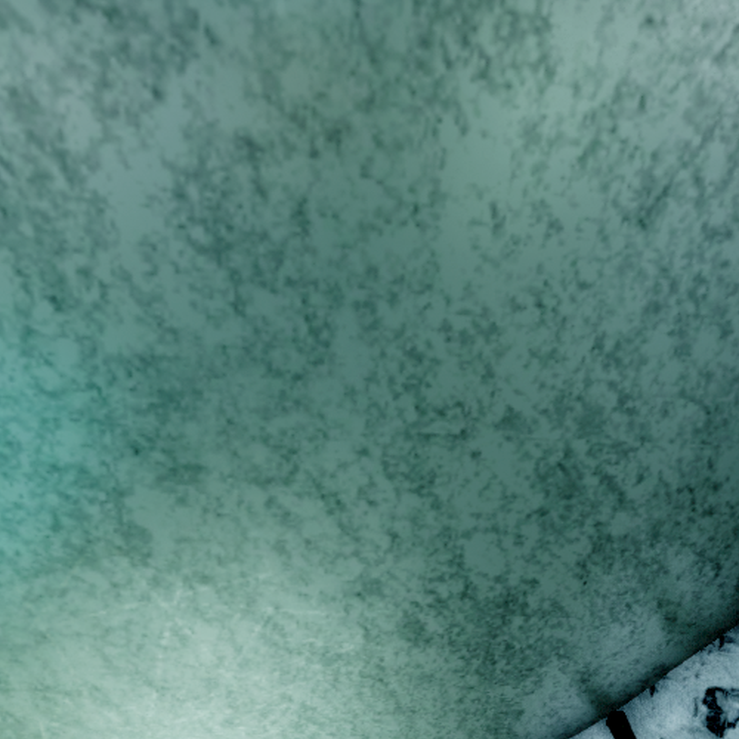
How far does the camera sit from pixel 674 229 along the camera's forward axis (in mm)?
570

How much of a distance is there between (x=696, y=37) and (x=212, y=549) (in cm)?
88

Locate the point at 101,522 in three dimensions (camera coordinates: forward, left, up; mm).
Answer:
(676, 370, -210)

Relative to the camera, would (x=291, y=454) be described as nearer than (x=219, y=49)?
No

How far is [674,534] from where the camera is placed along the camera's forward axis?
779 millimetres

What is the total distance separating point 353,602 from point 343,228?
0.59 meters

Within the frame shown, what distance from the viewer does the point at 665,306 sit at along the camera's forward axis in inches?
24.1

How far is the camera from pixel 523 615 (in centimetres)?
83

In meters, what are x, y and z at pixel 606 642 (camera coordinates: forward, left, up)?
(0.87, -0.43, -0.50)

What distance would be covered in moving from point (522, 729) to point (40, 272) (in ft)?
3.73

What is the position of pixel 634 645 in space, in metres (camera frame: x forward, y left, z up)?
(0.88, -0.49, -0.51)

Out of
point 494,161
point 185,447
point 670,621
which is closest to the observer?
point 494,161

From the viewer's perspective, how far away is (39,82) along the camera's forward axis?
0.46 m

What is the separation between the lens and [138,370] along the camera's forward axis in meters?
0.59

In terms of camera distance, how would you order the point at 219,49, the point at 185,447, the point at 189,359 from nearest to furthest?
the point at 219,49
the point at 189,359
the point at 185,447

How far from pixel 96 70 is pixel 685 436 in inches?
34.4

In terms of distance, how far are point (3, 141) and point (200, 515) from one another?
0.50m

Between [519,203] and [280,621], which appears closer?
[519,203]

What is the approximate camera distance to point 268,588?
0.75 m

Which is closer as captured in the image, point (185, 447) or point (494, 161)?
point (494, 161)

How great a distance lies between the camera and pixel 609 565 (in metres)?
0.80

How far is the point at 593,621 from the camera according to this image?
85cm

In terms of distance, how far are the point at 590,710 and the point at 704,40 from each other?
113 cm
